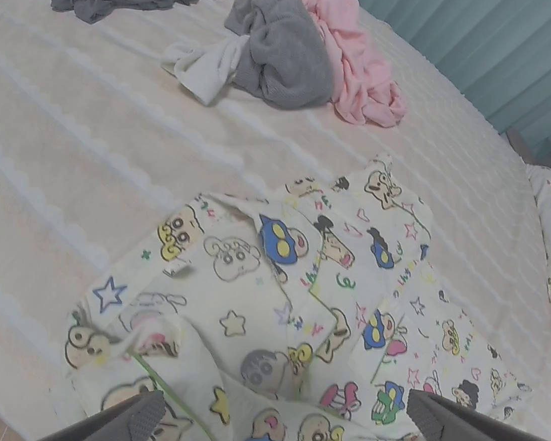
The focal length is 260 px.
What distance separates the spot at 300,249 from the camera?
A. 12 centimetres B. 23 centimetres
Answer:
B.
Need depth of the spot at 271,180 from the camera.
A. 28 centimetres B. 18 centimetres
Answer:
A.
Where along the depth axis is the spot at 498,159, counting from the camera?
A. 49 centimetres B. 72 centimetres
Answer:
B.
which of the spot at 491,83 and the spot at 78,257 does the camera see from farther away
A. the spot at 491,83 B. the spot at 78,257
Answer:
A.
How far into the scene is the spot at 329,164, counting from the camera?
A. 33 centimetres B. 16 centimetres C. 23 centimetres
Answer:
A.
